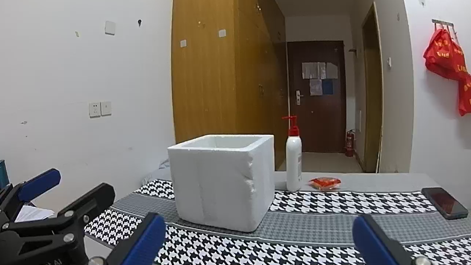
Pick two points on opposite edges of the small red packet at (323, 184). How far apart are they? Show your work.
Real span ≈ 8.7 cm
Edge pixels: (309, 184), (340, 184)
Span in pixels = 340 - 309 = 31 px
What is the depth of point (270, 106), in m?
2.683
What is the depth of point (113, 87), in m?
1.165
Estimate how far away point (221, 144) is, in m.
0.556
